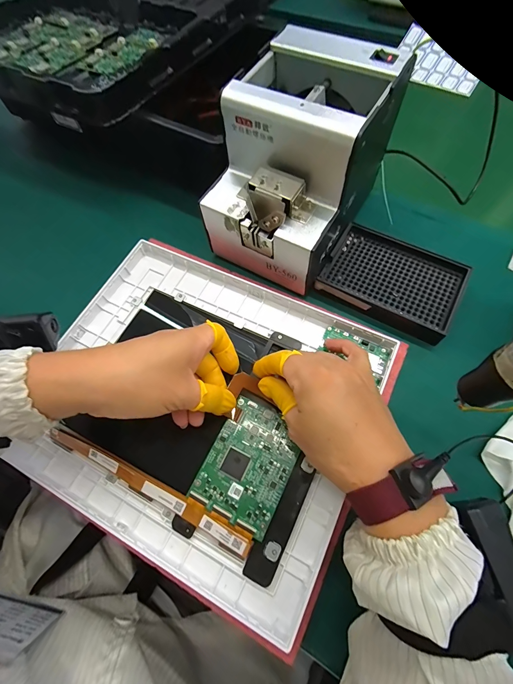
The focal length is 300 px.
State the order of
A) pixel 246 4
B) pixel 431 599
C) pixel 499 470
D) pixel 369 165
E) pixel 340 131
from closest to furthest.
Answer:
pixel 431 599 < pixel 340 131 < pixel 499 470 < pixel 369 165 < pixel 246 4

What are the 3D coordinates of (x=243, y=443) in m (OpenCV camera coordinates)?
(-0.011, 0.089, 0.267)

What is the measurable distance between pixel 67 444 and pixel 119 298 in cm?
16.6

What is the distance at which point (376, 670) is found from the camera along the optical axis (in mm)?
177

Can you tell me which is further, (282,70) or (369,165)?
(369,165)

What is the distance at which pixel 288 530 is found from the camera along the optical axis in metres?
0.242

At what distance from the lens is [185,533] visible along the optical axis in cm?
24.6

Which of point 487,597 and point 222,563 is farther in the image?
point 222,563

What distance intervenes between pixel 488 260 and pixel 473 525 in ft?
0.916

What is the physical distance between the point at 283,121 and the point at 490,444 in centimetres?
31.9

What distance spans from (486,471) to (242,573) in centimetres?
21.9

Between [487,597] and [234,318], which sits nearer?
[487,597]

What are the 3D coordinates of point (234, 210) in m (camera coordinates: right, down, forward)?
(-0.021, -0.126, 0.290)

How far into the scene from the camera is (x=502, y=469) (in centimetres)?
25.7

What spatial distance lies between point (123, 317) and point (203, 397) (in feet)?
0.524

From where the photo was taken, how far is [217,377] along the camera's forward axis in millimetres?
283

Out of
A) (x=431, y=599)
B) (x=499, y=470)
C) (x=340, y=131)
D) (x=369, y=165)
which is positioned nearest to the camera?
(x=431, y=599)

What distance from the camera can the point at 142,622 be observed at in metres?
0.321

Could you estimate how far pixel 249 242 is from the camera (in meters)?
0.304

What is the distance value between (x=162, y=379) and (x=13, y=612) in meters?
0.270

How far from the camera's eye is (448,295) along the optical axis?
0.317 m

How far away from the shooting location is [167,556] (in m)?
0.243

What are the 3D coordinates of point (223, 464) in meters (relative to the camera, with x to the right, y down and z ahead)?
(-0.028, 0.105, 0.261)
